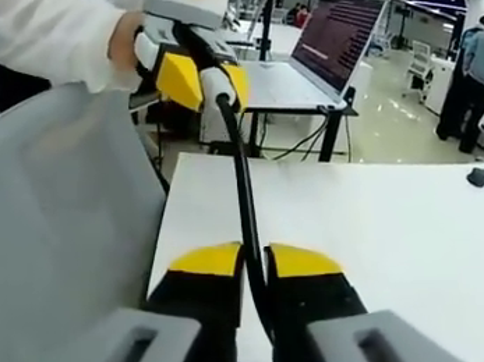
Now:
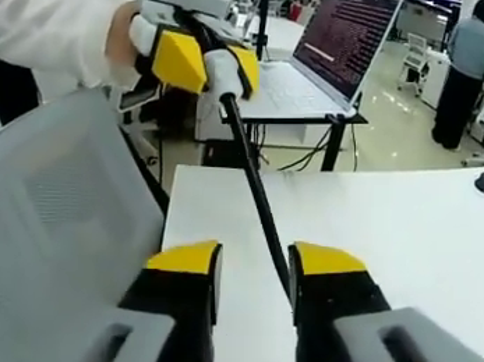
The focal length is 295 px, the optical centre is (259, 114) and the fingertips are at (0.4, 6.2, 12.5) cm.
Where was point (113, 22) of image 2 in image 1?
[116, 29]
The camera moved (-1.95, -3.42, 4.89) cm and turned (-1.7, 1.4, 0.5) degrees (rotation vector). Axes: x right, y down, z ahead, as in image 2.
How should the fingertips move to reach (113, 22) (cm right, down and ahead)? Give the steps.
Match in image 1: (116, 29)
Lens distortion: too large to triangulate
Estimated depth ≈ 27.2 cm
Right of the camera ≈ -15.3 cm
Down from the camera ≈ -9.6 cm
Offset = (right, down, depth) − fingertips = (-15.3, -9.6, 27.2) − (0.4, 6.2, 12.5) = (-15.7, -15.8, 14.7) cm
Between the fingers? no
